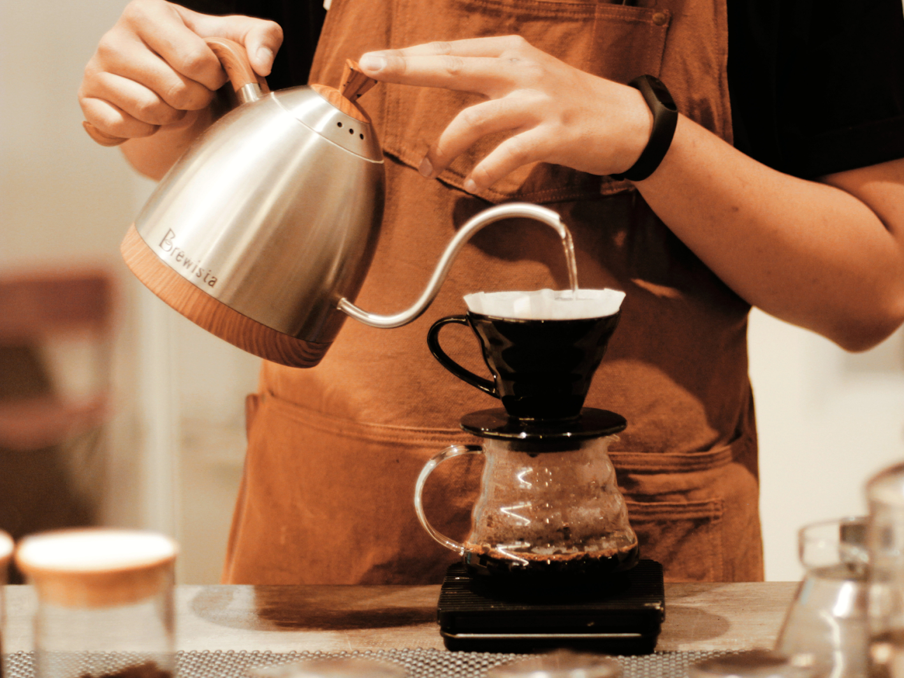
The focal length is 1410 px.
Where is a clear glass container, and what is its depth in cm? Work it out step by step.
Location: (542, 509)
Edges: (415, 492), (630, 523)
Size in the image = sqrt((630 - 415)^2 + (523 - 492)^2) = 217 px
True size ≈ 15.4 cm
Depth = focal length * true size / size in the image = 1410 * 15.4 / 217 = 100.1 cm
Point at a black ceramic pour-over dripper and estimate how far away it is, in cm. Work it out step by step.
Location: (533, 361)
Edges: (430, 349), (597, 367)
Size in the image = sqrt((597 - 430)^2 + (367 - 349)^2) = 168 px
True size ≈ 11.7 cm
Depth = focal length * true size / size in the image = 1410 * 11.7 / 168 = 98.2 cm
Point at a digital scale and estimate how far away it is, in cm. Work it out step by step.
Location: (553, 613)
Edges: (438, 615), (665, 611)
Size in the image = sqrt((665 - 438)^2 + (615 - 611)^2) = 227 px
True size ≈ 15.7 cm
Depth = focal length * true size / size in the image = 1410 * 15.7 / 227 = 97.5 cm
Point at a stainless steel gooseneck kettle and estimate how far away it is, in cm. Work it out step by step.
Location: (278, 217)
Edges: (132, 266), (548, 209)
Size in the image = sqrt((548 - 132)^2 + (266 - 209)^2) = 420 px
True size ≈ 29.5 cm
Depth = focal length * true size / size in the image = 1410 * 29.5 / 420 = 99.0 cm
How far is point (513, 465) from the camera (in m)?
1.011
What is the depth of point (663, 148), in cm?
110.8
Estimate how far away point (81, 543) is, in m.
0.794
